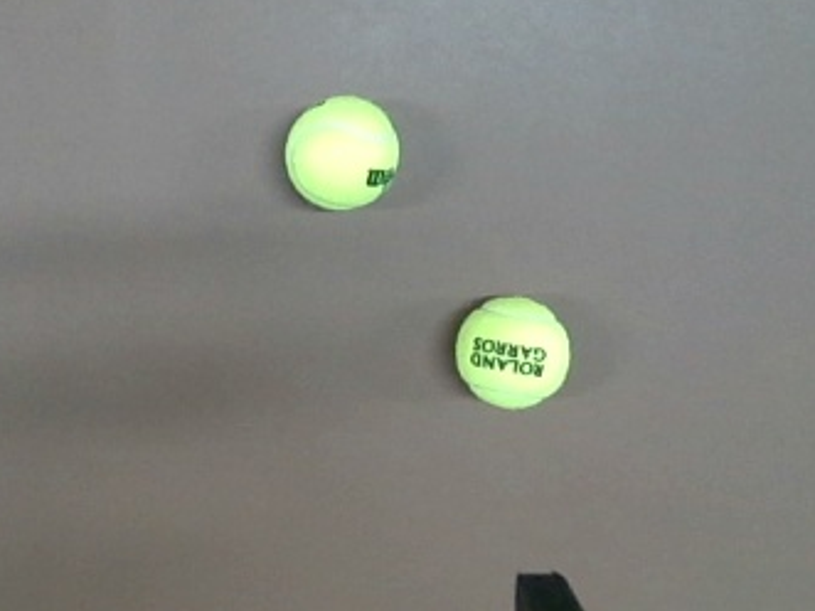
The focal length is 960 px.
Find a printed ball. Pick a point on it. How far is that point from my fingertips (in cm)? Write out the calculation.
Where the fingertips would meet: at (236, 592), depth ≈ 16.4 cm
Printed ball: at (513, 353), depth ≈ 56.1 cm
Forward = object depth - fingertip depth = 56.1 - 16.4 = 39.7 cm
Right of the fingertips ≈ 13.7 cm
Down from the fingertips ≈ 0.4 cm
Distance = sqrt(forward^2 + right^2 + down^2) = sqrt(39.7^2 + 13.7^2 + 0.4^2) = 42.0 cm
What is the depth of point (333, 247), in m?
0.62
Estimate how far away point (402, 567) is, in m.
0.65
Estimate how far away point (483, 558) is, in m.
0.65
